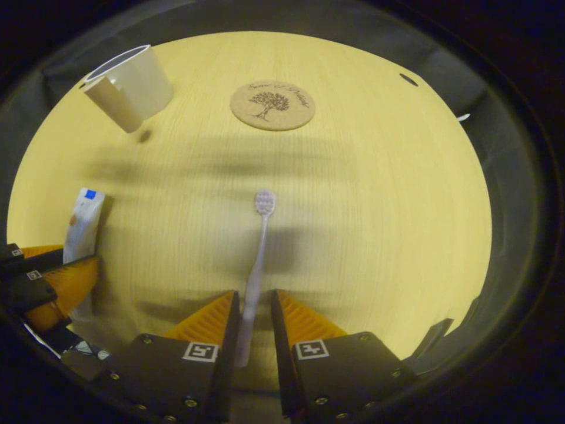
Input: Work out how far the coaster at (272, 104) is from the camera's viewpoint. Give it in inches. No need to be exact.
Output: 7
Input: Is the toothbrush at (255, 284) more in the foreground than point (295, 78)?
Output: Yes
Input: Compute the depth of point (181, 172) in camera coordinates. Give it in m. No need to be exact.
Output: 0.15
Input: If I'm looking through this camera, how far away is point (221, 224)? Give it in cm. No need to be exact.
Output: 14
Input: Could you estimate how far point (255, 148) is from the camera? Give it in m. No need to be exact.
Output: 0.16
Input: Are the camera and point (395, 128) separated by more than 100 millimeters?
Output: Yes
